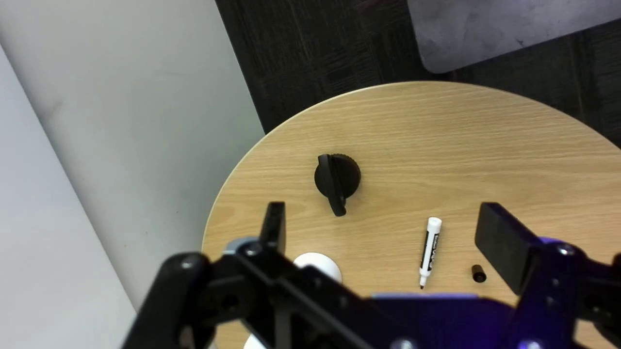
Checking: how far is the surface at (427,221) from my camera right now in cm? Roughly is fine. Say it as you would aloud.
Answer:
fifty-three centimetres
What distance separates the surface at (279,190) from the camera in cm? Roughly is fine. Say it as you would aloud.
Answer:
fifty-eight centimetres
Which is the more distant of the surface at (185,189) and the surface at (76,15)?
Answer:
the surface at (185,189)
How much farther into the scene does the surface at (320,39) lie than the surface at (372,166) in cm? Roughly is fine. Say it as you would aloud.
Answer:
sixty-seven centimetres
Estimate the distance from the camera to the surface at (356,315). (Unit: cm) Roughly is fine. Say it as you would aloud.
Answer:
eight centimetres
